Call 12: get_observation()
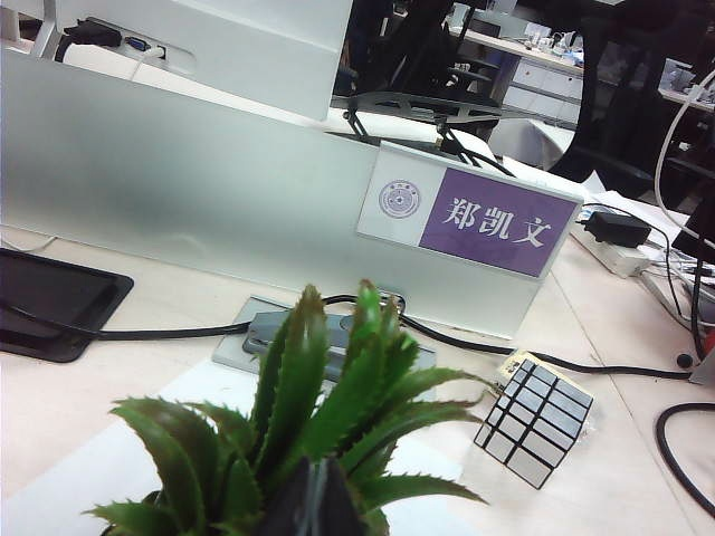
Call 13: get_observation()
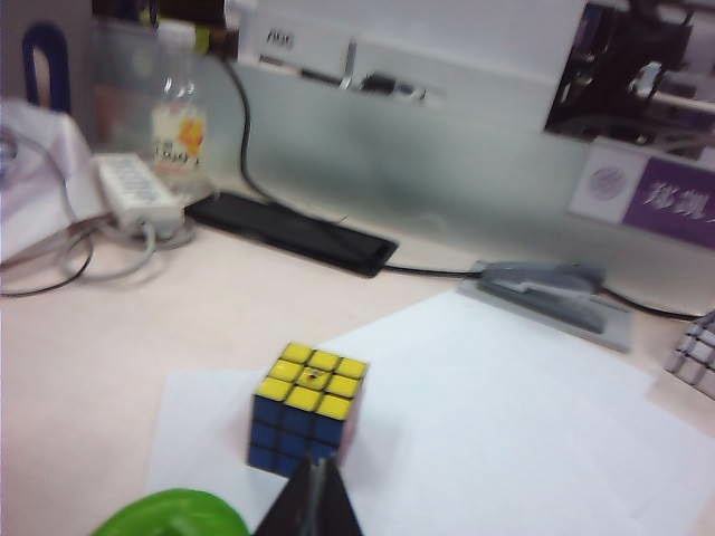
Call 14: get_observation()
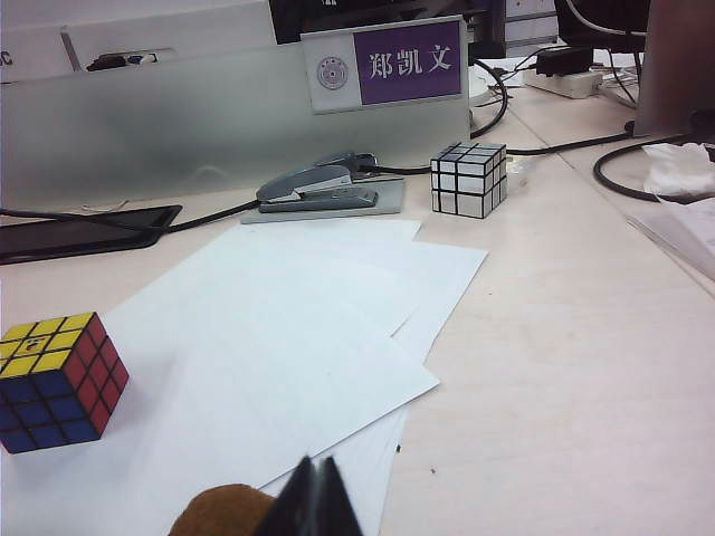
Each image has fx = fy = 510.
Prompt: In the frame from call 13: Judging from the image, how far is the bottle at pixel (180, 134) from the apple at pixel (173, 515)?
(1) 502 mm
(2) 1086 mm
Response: (1)

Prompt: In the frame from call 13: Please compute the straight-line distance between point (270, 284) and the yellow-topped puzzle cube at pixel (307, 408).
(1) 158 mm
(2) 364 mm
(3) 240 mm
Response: (3)

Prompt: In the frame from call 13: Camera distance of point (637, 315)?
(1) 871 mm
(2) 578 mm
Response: (2)

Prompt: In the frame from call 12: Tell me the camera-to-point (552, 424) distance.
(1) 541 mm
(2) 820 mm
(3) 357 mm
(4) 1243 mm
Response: (3)

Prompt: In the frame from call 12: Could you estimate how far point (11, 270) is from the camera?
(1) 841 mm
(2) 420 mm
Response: (2)

